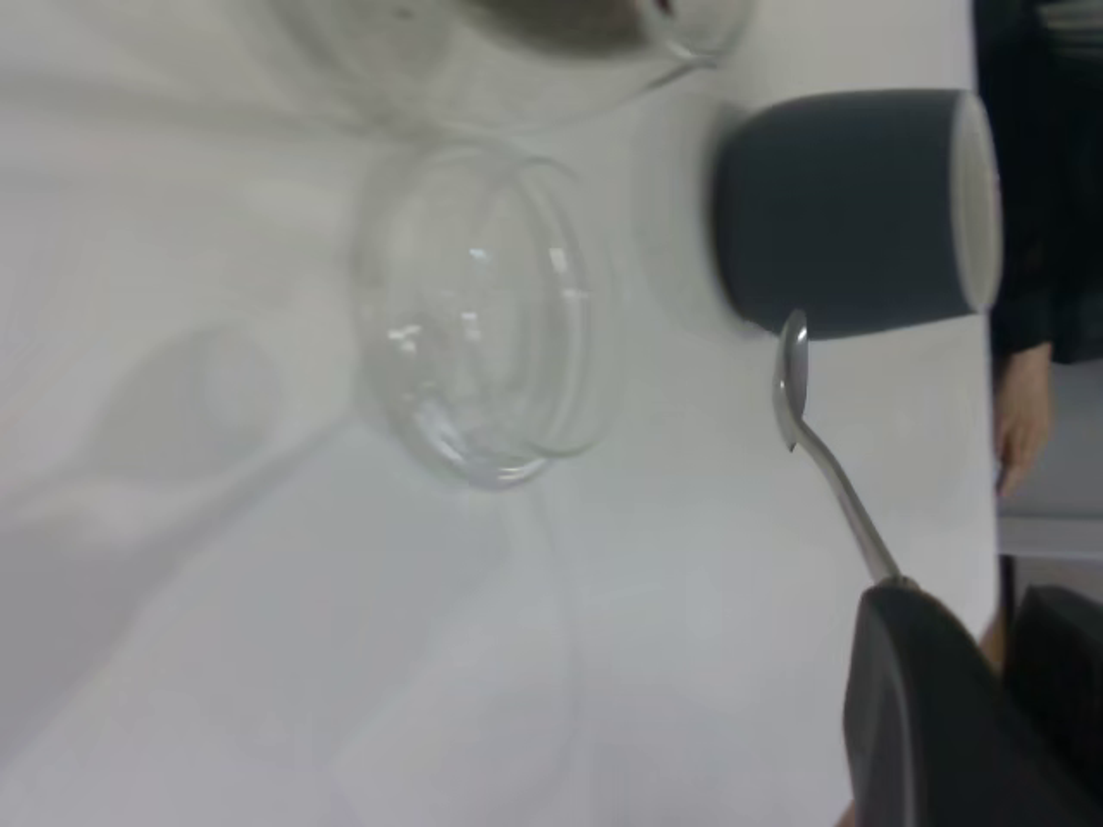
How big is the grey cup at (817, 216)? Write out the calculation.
True span: about 11.3 cm
Edge pixels: (714, 226), (999, 200)
Span in pixels = sqrt((999 - 714)^2 + (226 - 200)^2) = 286 px
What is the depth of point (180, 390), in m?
0.198
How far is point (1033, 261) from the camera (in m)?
1.167
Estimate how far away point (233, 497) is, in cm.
20.8
